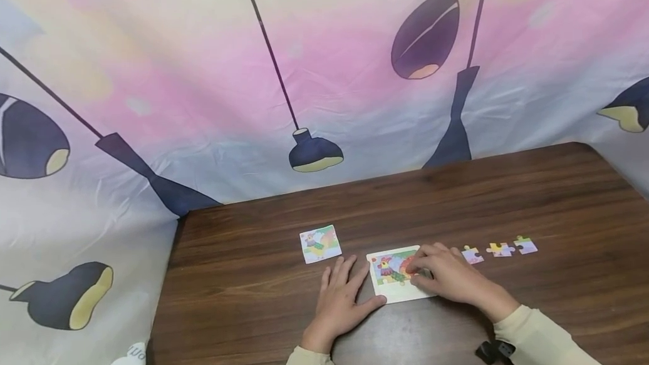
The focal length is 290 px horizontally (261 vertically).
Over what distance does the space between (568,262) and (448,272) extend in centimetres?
24.8

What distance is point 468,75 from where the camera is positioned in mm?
494

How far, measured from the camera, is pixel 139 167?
0.555m

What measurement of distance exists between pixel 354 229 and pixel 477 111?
1.160ft

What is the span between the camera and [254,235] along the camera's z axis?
2.235 feet

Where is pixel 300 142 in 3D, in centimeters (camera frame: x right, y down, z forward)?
(-4.5, -8.3, 56.1)

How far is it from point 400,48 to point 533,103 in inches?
12.72

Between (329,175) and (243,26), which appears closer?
(243,26)

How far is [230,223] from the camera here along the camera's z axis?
0.716m

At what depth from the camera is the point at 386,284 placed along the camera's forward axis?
544 millimetres

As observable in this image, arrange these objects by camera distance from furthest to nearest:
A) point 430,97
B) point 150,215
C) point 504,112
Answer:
point 150,215
point 504,112
point 430,97

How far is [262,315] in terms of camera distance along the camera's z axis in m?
0.547

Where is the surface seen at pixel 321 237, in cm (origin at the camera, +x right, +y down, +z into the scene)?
(-0.7, 13.4, 63.8)

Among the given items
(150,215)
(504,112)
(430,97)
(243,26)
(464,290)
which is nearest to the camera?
(243,26)

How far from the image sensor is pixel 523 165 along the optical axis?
0.673 metres

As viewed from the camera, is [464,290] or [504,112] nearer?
[464,290]

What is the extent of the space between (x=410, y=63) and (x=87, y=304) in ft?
2.119

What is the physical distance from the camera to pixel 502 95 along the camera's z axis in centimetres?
53.6

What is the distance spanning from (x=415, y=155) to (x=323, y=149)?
214 millimetres

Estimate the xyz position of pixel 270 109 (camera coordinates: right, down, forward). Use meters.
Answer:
(-0.090, -0.133, 0.495)

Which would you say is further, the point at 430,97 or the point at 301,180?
the point at 301,180

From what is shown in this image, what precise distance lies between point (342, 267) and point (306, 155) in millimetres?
256

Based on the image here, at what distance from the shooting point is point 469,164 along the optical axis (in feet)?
2.271
